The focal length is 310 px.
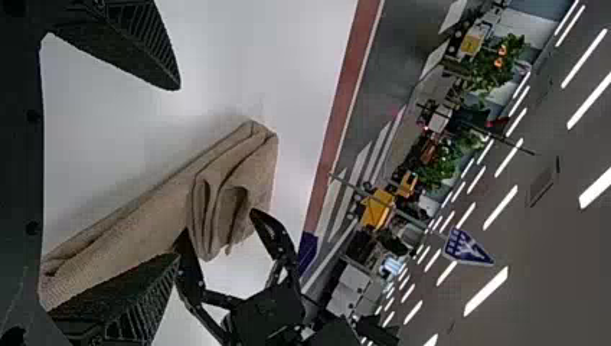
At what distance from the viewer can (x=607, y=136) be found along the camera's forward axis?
12.568 ft

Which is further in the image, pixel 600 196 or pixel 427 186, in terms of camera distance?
pixel 427 186

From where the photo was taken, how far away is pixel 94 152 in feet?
0.780

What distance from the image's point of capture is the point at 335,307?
7680 mm

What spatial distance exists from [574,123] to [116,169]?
6486mm

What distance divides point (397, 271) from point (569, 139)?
5.076 meters

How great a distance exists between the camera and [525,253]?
4223mm

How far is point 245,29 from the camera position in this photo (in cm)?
31.4

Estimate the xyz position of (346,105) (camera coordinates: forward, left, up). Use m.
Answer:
(3.274, -0.428, 0.688)

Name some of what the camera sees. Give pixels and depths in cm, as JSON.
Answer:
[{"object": "towel", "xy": [144, 224], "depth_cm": 28.8}]

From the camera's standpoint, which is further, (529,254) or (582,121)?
(582,121)

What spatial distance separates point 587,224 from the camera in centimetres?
331.2

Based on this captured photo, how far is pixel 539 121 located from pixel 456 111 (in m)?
1.630

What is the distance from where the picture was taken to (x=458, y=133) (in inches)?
323.64

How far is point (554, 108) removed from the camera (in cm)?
616.1

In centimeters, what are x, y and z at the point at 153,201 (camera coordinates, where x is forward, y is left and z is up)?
(29.5, 14.4, -2.8)

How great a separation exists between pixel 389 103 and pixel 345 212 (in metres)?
2.080
